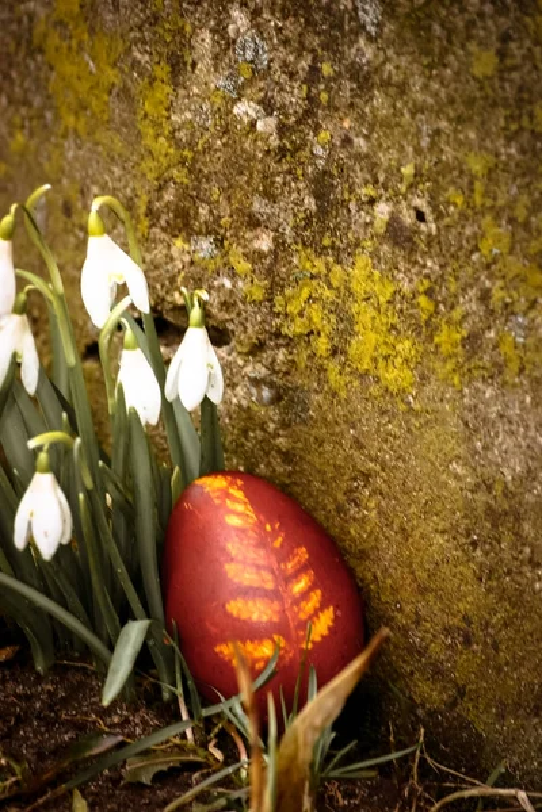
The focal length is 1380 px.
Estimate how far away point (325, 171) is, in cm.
33.2
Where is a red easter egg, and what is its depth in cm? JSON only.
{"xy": [255, 586], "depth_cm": 32.0}
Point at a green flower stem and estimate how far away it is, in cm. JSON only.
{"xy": [149, 330], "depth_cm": 33.8}
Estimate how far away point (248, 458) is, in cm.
37.0
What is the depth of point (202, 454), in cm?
34.5
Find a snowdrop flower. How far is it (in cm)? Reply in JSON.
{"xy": [109, 274], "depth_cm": 31.1}
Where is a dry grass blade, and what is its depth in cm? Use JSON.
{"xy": [254, 731], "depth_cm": 27.2}
